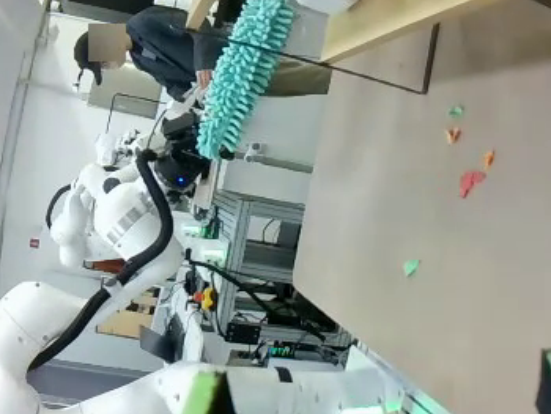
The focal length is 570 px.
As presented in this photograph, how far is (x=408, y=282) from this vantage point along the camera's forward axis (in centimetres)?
72.0

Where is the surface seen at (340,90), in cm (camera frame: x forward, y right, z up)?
(107.7, 12.4, 22.3)

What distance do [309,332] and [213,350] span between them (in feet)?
1.48

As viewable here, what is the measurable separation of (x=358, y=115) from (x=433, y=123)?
0.26 metres

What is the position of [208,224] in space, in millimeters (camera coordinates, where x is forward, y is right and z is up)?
(2731, -322, -82)

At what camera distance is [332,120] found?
1083 mm

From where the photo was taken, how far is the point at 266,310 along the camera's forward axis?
97.49 inches

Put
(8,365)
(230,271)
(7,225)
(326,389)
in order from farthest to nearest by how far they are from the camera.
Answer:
1. (7,225)
2. (230,271)
3. (326,389)
4. (8,365)

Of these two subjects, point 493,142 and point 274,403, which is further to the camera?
point 274,403

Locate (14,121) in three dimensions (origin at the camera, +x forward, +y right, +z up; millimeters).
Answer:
(5557, -2737, 888)

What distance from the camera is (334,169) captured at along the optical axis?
1.04m

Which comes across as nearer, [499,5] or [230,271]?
[499,5]

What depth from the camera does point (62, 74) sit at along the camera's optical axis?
568.0cm

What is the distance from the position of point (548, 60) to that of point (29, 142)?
19.384 feet

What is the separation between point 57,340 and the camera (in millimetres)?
911

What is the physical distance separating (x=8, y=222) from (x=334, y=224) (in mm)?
5522

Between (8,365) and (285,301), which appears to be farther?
(285,301)

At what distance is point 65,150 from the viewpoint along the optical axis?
5775 mm

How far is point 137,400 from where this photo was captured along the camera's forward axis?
85.4 cm

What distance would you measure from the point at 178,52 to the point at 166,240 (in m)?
1.71

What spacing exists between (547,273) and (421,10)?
26.3cm

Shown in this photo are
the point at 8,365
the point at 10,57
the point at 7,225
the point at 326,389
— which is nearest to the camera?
the point at 8,365

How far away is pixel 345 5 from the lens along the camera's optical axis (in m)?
0.62
